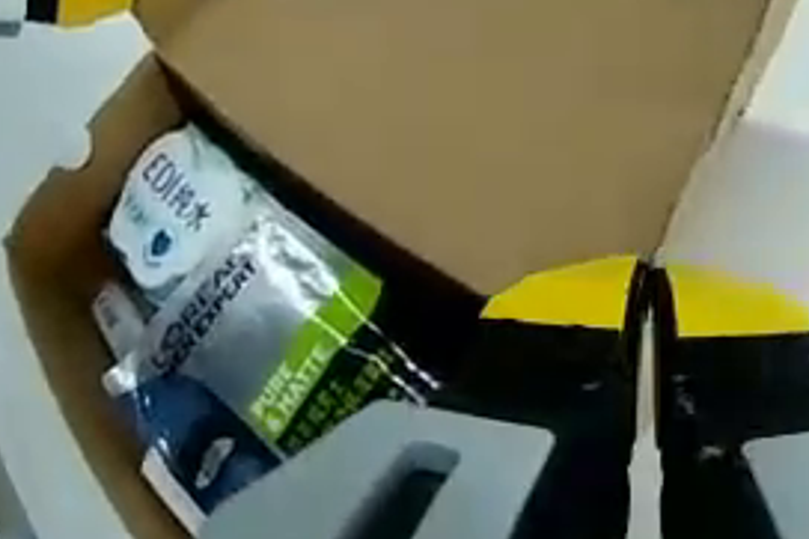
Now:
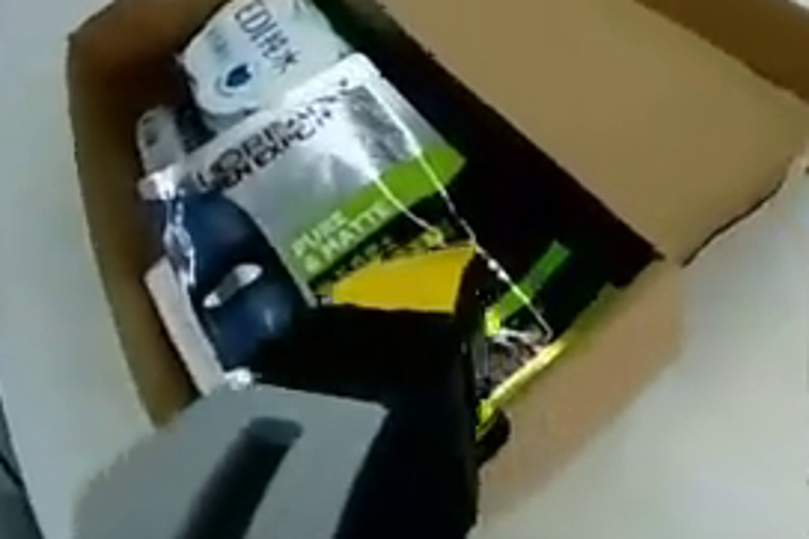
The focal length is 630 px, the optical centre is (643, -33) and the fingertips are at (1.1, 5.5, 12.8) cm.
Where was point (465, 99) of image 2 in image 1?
[350, 223]
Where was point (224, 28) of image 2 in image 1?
[137, 193]
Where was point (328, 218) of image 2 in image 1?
[276, 373]
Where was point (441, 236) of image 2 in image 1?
[383, 364]
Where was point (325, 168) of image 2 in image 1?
[261, 320]
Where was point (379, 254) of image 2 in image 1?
[330, 399]
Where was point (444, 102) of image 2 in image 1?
[338, 229]
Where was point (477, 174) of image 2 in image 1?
[396, 293]
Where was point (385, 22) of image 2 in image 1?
[266, 155]
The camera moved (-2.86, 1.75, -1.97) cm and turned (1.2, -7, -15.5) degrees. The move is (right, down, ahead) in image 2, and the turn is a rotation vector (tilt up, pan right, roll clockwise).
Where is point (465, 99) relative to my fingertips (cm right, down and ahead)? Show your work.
Same point in image 1: (350, 223)
Lens distortion: too large to triangulate
Estimated depth: about 21.0 cm
Right of the camera: about -6.2 cm
Down from the camera: about 4.6 cm
From the fingertips = (right, down, depth) - fingertips = (-6.2, 4.6, 21.0) - (1.1, 5.5, 12.8) = (-7.3, -0.9, 8.2) cm
Between the fingers? no
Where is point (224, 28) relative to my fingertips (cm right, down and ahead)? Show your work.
Same point in image 1: (137, 193)
Lens distortion: too large to triangulate
Estimated depth: about 27.2 cm
Right of the camera: about -21.6 cm
Down from the camera: about 3.1 cm
From the fingertips = (right, down, depth) - fingertips = (-21.6, 3.1, 27.2) - (1.1, 5.5, 12.8) = (-22.7, -2.4, 14.4) cm
Between the fingers? no
